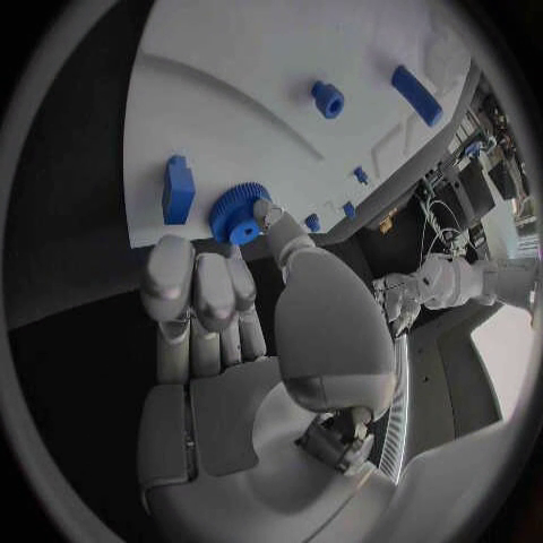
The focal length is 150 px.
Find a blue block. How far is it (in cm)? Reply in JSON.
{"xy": [177, 187], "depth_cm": 6.0}
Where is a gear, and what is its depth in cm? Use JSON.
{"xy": [240, 214], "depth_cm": 11.8}
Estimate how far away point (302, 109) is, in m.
0.071
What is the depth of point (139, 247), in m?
0.109
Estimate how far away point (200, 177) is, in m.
0.088
